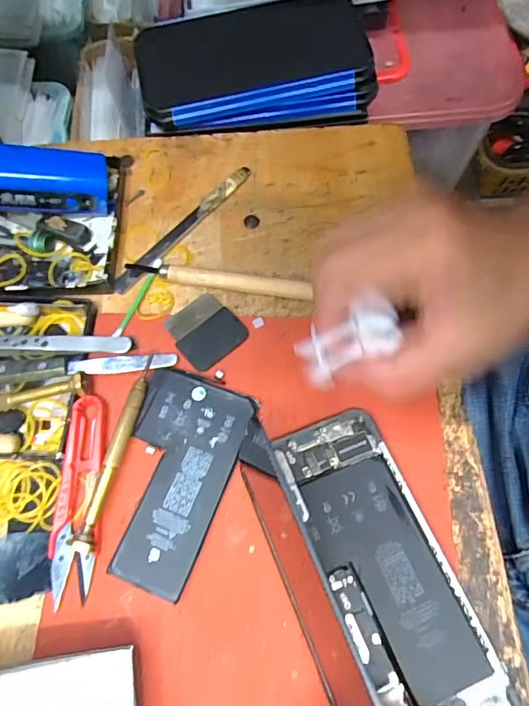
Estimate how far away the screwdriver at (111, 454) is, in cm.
25.3
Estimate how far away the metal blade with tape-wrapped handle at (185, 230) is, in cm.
31.8
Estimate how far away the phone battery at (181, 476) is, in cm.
25.0
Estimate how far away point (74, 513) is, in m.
0.243
